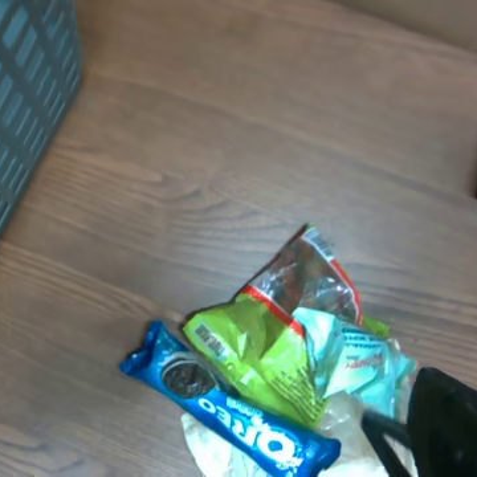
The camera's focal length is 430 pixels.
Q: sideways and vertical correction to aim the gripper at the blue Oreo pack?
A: Right 8.6 cm and down 23.1 cm
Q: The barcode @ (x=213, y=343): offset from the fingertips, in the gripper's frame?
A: Right 2.7 cm, down 18.6 cm and forward 24.1 cm
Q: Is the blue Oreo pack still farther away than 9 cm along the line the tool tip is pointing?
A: Yes
